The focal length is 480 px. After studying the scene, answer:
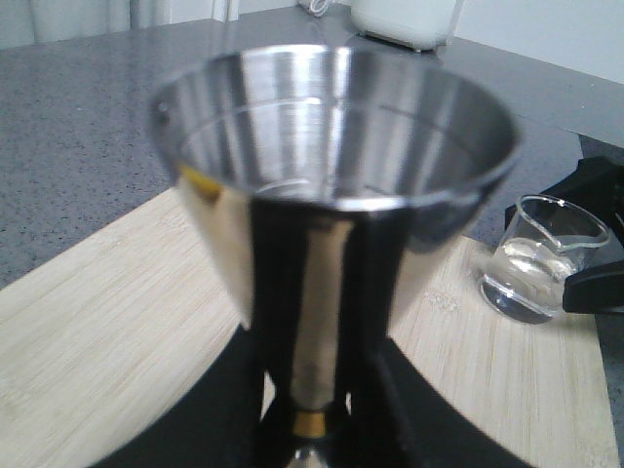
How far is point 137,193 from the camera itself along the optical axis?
13.43 inches

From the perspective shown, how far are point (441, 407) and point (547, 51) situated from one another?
1.311 meters

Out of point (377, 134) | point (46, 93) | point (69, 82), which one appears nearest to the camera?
point (377, 134)

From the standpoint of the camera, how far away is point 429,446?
0.213 ft

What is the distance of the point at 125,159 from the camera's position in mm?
378

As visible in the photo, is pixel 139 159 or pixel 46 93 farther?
pixel 46 93

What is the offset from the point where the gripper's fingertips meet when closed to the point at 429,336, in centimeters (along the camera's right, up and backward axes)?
(6.2, -3.1, -13.6)

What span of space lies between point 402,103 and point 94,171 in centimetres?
32.2

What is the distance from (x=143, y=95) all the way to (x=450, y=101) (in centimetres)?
47.2

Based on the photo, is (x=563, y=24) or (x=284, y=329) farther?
(x=563, y=24)

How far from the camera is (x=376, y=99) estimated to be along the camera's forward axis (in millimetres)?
85

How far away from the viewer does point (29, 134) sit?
0.381 metres

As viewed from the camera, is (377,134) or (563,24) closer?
(377,134)

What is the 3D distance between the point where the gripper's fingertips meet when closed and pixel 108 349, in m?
0.126

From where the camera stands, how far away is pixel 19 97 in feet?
1.409

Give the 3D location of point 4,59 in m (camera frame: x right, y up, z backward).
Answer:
(-0.315, 0.158, -0.495)

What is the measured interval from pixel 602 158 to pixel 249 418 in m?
0.323

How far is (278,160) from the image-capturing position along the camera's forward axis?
0.086m

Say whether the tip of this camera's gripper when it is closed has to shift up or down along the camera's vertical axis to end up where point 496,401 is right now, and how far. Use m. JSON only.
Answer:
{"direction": "down", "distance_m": 0.054}

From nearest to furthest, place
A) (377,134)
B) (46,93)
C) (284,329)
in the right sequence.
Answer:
(284,329)
(377,134)
(46,93)

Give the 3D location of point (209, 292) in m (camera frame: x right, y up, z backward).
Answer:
(-0.053, -0.040, -0.247)

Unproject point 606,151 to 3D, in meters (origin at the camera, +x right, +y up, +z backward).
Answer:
(0.434, 0.093, -0.716)

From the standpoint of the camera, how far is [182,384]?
19.9 centimetres

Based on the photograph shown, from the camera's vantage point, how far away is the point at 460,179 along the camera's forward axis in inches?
2.95

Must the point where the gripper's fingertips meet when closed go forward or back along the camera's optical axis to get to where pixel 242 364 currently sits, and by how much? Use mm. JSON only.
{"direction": "back", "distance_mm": 33}

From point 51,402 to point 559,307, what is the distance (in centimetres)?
26.4

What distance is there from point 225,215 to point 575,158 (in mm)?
672
